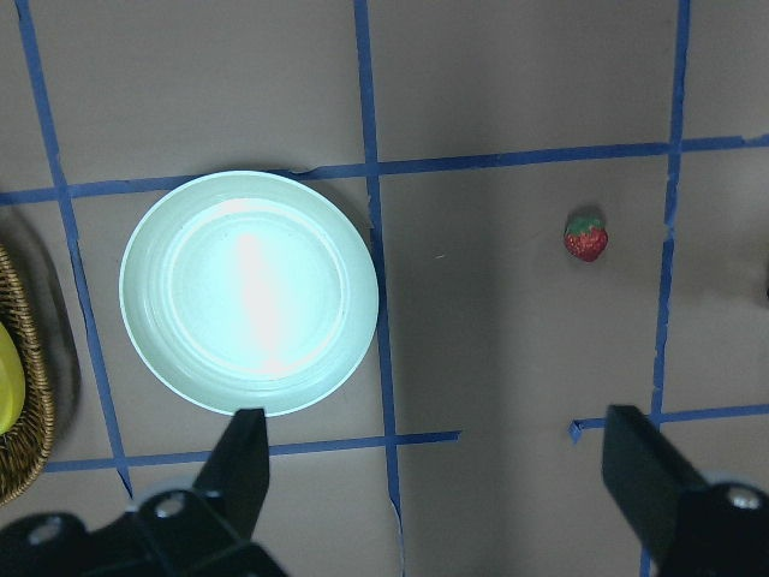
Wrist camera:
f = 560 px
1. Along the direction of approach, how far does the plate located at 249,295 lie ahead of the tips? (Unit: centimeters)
28.9 centimeters ahead.
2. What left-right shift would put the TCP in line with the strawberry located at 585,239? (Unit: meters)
That's 0.128 meters right.
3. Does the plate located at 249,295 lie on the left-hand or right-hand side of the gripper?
Left!
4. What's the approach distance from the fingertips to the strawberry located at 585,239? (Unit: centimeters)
Close to 28.2 centimeters.
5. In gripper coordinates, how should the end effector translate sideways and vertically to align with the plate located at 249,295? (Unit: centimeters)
Shift 13.4 centimeters left and 2.8 centimeters down.
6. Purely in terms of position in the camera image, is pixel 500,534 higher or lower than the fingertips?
Pixel 500,534 is lower in the camera image.
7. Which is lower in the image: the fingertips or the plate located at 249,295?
In the image, the fingertips appear lower than the plate located at 249,295.
